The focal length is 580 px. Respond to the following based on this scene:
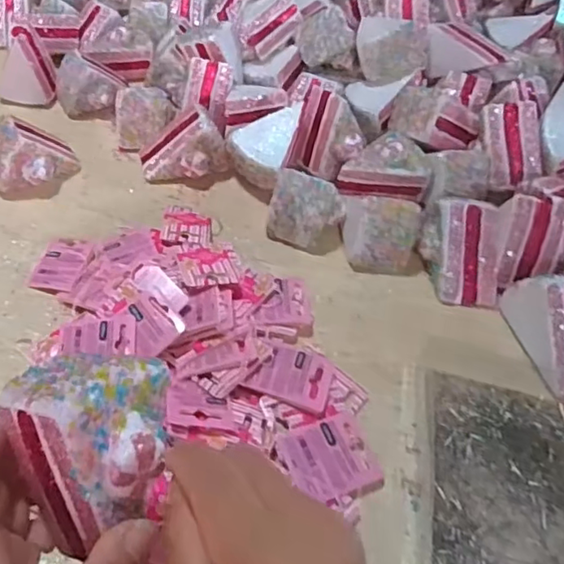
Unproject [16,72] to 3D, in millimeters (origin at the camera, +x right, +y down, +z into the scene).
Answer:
(-315, -246, 614)

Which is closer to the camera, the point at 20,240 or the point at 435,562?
the point at 435,562

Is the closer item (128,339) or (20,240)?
(128,339)

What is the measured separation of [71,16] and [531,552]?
28.29 inches

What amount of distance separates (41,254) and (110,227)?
6.8 centimetres

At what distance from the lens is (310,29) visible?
2.168ft

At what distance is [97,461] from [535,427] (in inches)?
14.25

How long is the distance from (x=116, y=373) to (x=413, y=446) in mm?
281

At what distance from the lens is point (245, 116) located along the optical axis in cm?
60.0

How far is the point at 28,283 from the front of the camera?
1.621 feet

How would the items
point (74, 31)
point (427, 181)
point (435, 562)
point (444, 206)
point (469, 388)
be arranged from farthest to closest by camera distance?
point (74, 31)
point (427, 181)
point (444, 206)
point (469, 388)
point (435, 562)

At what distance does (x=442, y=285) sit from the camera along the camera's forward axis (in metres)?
0.571

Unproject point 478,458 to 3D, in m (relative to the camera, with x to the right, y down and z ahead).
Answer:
(0.130, 0.114, 0.479)

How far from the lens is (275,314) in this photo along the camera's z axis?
509 millimetres

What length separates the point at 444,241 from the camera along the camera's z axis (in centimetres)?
56.5

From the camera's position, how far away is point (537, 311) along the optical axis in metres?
0.533

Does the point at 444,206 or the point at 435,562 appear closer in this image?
the point at 435,562

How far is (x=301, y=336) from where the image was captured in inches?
20.57

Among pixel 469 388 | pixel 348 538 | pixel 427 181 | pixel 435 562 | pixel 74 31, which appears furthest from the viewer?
pixel 74 31

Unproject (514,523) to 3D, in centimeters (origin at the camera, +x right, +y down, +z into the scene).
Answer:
(14.4, 14.8, 46.1)

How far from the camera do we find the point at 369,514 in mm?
447

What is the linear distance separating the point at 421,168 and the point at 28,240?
0.398 m

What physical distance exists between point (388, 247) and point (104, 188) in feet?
0.939
